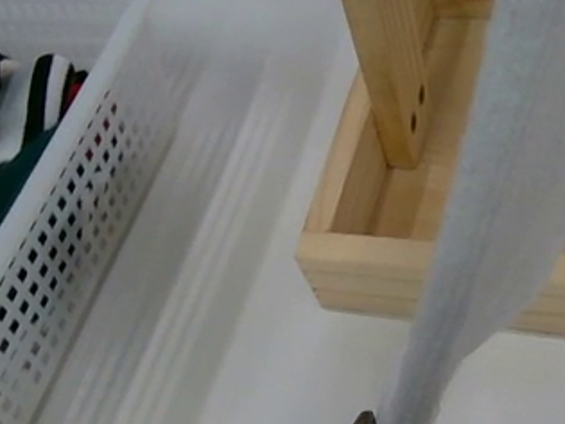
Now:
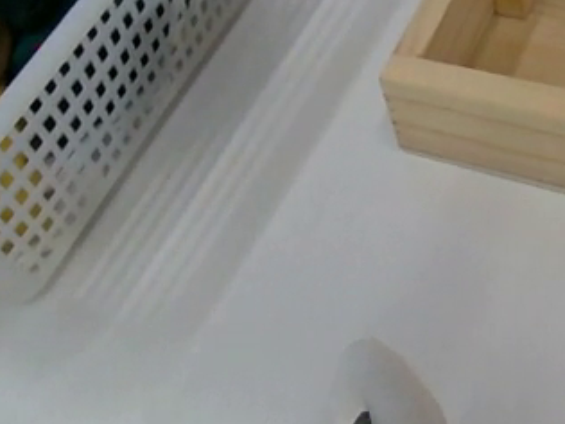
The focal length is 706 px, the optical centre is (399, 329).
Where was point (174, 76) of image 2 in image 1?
[92, 271]
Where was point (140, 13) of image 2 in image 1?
[53, 227]
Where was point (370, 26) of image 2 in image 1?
[272, 192]
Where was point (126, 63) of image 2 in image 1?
[45, 275]
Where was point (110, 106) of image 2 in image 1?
[35, 318]
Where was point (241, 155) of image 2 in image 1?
[169, 336]
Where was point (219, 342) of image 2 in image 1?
out of view
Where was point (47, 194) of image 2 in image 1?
out of view
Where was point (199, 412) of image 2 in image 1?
out of view
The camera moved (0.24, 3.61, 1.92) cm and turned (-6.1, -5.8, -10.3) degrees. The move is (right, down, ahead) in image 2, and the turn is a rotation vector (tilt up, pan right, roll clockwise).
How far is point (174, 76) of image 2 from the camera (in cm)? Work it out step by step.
In image 1: (92, 271)
Lens distortion: small
Corrected for the turn = (92, 271) rotated by (6.1, 5.8, 10.3) degrees = (190, 151)
Shift in y = 151 - 76 = 75 px
Pixels from centre = 151 - 329 = -178 px
Depth = (focal length * move down - pixels from centre * move ahead) / shift = (706 * 3.61 - (-178) * 1.92) / 75 = (2548.66 - (-341.76)) / 75 = 2890.42 / 75 = 38.5 cm
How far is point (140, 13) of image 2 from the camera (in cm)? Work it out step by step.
In image 1: (53, 227)
Lens distortion: small
Corrected for the turn = (53, 227) rotated by (6.1, 5.8, 10.3) degrees = (160, 102)
Shift in y = 102 - 13 = 89 px
Pixels from centre = 102 - 329 = -227 px
Depth = (focal length * move down - pixels from centre * move ahead) / shift = (706 * 3.61 - (-227) * 1.92) / 89 = (2548.66 - (-435.84)) / 89 = 2984.5 / 89 = 33.5 cm
